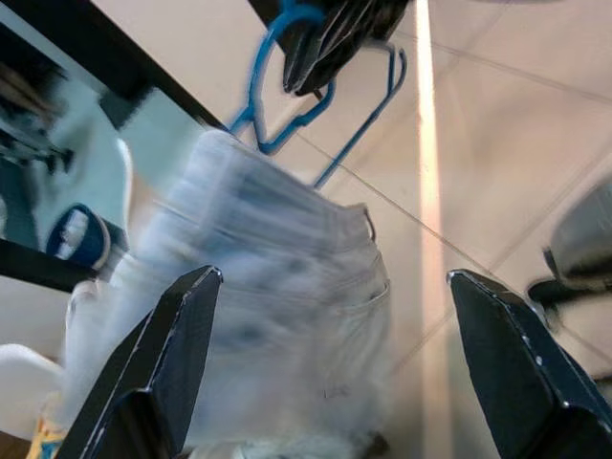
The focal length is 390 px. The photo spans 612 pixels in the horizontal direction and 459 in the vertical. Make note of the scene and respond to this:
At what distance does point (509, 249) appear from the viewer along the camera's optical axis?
92.7cm

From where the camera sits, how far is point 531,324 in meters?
0.079

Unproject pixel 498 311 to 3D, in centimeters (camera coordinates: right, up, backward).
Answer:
(4.3, -1.8, -8.5)

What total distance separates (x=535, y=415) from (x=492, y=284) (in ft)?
0.112

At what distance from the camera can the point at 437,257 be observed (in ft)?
3.272

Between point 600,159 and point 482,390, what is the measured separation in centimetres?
109.4

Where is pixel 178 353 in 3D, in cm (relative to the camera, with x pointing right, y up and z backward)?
(-2.6, -2.5, -7.8)

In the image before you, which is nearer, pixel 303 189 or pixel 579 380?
pixel 579 380

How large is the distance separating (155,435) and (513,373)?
70 mm

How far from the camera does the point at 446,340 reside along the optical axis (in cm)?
91.4

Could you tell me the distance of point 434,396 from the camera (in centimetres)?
87.9

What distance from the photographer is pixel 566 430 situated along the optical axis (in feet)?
0.215

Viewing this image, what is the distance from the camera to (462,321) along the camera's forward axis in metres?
0.103

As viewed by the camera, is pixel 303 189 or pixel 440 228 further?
pixel 440 228

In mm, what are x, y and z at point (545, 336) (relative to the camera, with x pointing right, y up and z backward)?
(48, -21, -76)

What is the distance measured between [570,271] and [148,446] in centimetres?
56.9

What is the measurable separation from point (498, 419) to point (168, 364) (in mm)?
68

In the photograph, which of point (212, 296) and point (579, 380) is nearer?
point (579, 380)

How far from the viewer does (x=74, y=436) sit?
0.062 meters

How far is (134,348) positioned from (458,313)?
82mm

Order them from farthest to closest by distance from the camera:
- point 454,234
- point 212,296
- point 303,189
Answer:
point 454,234
point 303,189
point 212,296

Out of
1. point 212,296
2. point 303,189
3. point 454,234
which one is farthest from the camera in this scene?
point 454,234

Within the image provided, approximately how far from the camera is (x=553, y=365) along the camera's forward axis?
0.070 m
